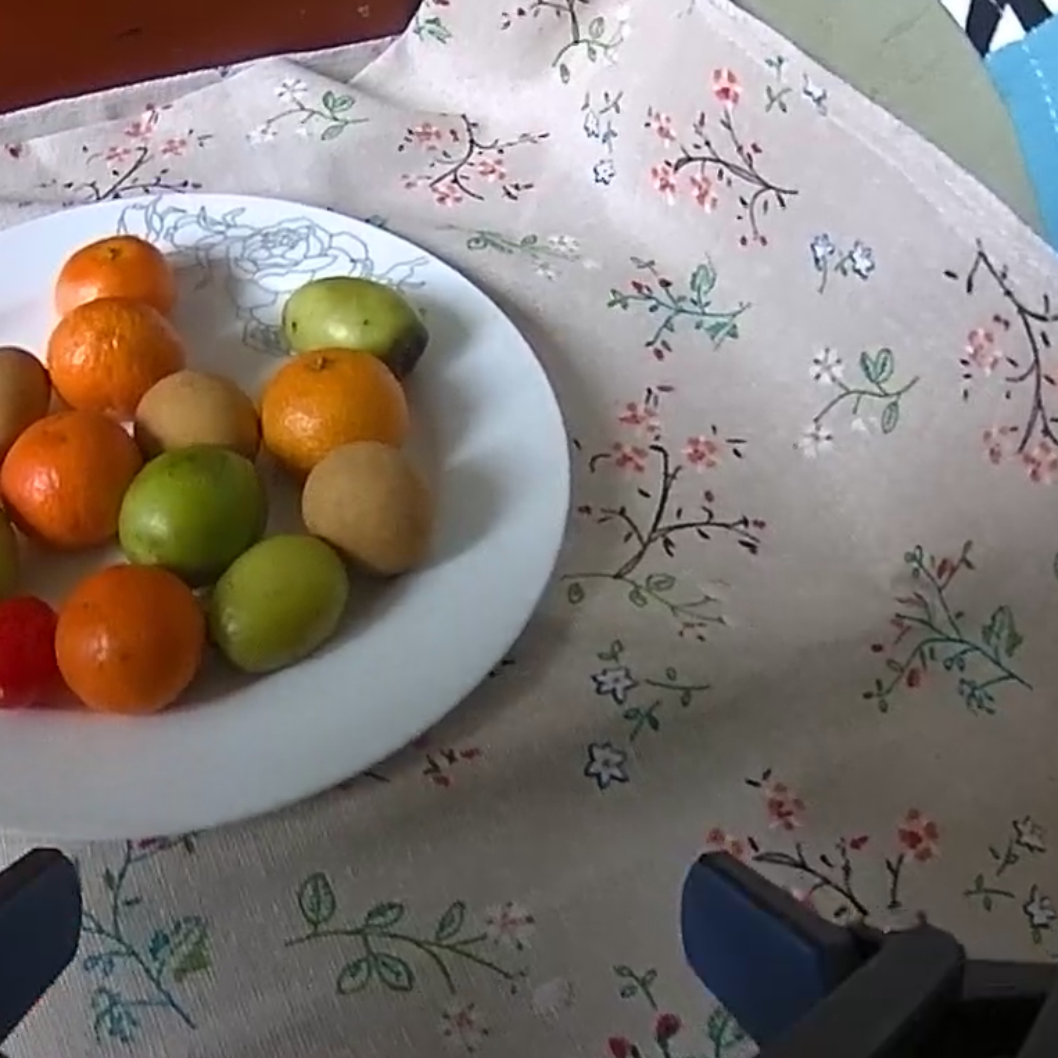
If I flick the green fruit seen at (282, 599) sideways toward whichever left-or-right border of the image is closest, does it go left or right? Answer in JSON.
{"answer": "left"}
To widen the gap between the dark red tomato seen at (13, 644) and the green fruit seen at (282, 599) by nudging only the green fruit seen at (282, 599), which side of the green fruit seen at (282, 599) do you touch, left or right, in the camera's view? Answer in JSON.
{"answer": "left"}
A card covers exactly one half of the image, left or right. Which half must it be if the dark red tomato seen at (13, 644) is hidden? Answer in JSON.
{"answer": "left"}
